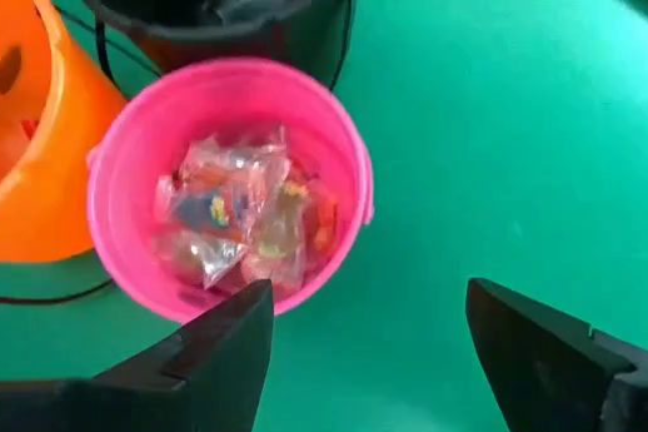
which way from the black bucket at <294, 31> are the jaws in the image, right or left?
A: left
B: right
B
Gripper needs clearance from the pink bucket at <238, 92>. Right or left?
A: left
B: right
B
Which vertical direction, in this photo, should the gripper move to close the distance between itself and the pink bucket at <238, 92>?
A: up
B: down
A
